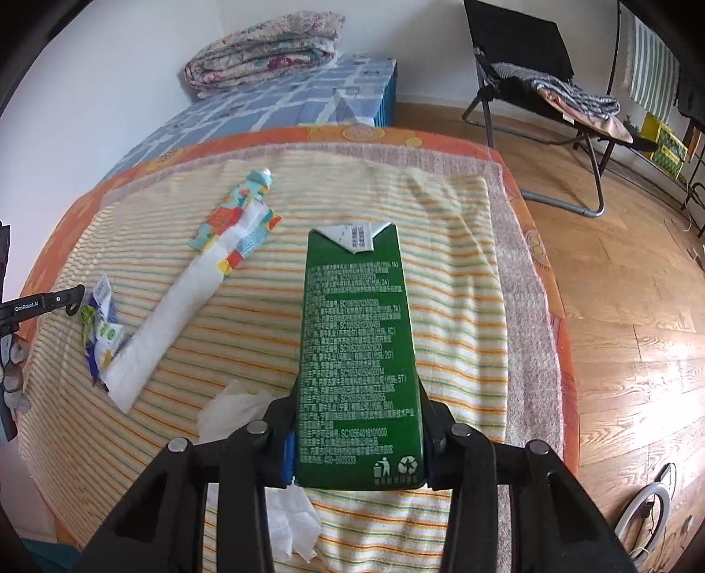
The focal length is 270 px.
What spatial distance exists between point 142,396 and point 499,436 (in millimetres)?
242

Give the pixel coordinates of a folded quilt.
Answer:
[265,46]

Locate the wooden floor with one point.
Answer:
(626, 309)

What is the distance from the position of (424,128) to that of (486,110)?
356 millimetres

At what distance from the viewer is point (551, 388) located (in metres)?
0.142

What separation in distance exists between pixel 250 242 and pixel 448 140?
32.7 cm

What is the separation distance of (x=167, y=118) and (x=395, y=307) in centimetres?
142.3

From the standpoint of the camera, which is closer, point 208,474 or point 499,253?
point 208,474

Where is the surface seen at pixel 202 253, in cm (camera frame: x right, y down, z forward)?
(-12.2, -4.2, 19.0)

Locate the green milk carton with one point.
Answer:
(356, 343)

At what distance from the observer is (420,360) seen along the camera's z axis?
0.505 feet

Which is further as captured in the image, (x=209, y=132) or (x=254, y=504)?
(x=209, y=132)

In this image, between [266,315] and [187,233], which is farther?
[187,233]

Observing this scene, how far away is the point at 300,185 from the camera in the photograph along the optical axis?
24.1cm

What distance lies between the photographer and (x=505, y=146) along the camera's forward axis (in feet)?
3.028

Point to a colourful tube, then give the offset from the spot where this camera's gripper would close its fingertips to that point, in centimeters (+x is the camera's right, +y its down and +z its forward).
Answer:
[239,207], offset (-9.8, -12.0, 7.4)

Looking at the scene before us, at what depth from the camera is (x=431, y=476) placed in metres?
0.064

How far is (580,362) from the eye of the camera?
1.429 feet

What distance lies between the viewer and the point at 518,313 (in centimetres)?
17.1

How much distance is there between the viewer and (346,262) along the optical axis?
4.25 inches

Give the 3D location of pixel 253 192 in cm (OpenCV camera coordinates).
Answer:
(-9.9, -11.0, 23.4)
